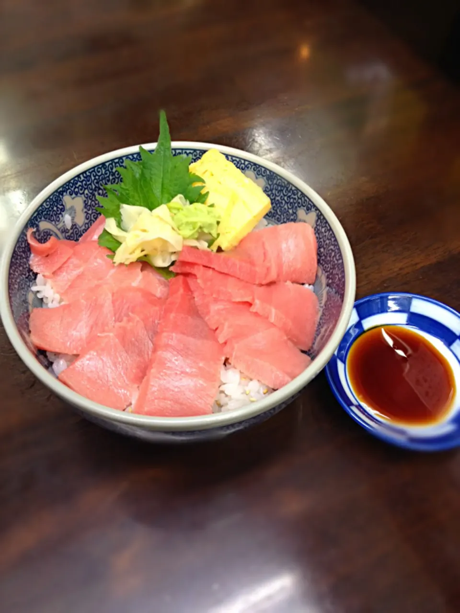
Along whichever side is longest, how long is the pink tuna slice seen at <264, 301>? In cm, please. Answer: around 6.8 centimetres
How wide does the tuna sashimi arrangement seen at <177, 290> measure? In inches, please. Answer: 5.3 inches, roughly.
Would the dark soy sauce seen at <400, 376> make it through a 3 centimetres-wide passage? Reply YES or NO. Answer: NO.
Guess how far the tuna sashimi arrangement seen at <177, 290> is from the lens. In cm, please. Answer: Approximately 30.8 centimetres.
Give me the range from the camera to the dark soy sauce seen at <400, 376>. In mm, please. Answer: About 329 millimetres from the camera.
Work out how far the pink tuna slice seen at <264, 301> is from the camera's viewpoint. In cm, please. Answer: Its depth is about 30.9 centimetres.
